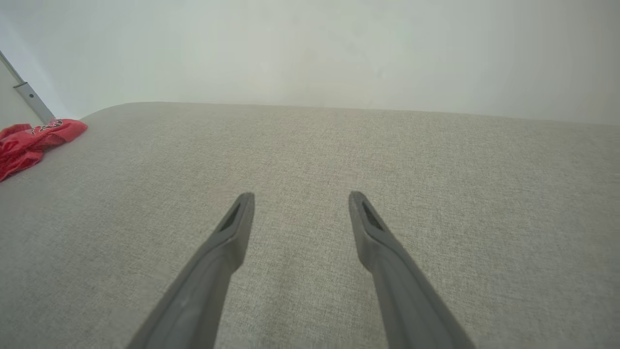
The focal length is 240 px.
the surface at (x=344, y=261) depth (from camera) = 15 cm
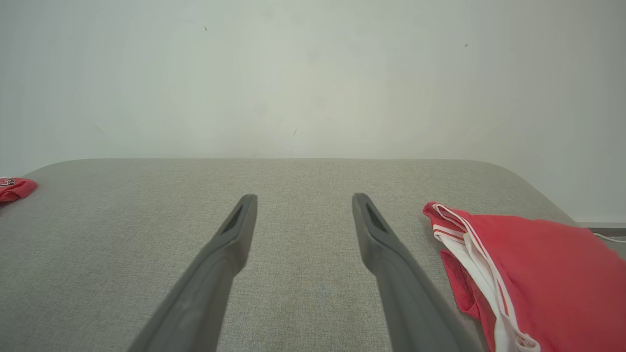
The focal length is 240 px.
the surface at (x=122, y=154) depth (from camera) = 68 cm
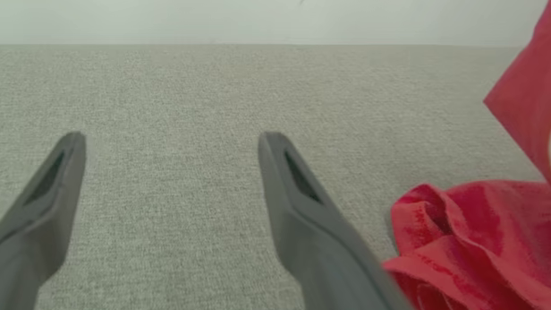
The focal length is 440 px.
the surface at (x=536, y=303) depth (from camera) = 16 cm
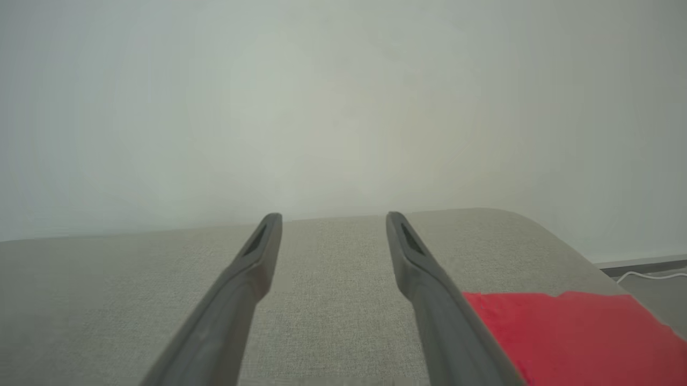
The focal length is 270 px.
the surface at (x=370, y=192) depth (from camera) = 55 cm
